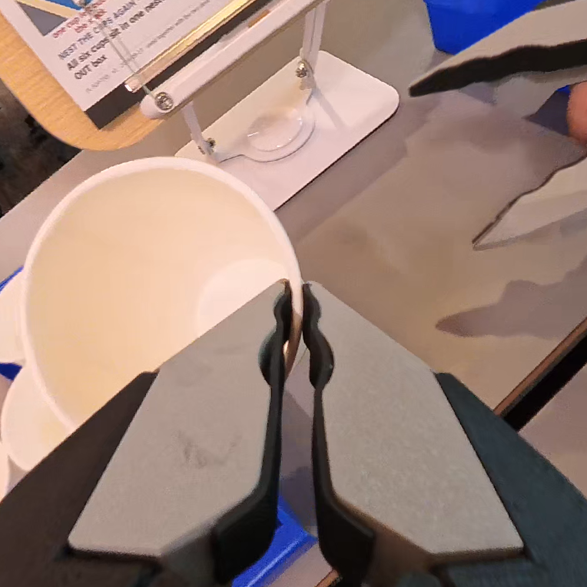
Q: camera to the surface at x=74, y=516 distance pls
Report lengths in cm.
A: About 6.6 centimetres.
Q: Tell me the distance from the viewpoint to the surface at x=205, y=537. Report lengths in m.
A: 0.063 metres, roughly.
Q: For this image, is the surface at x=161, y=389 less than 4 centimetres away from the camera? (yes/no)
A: No.
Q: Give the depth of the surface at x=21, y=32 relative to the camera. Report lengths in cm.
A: Approximately 31.8 centimetres.
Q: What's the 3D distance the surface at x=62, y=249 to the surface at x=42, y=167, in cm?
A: It comes to 225.5 centimetres.
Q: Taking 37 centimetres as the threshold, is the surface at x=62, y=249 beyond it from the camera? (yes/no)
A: No.
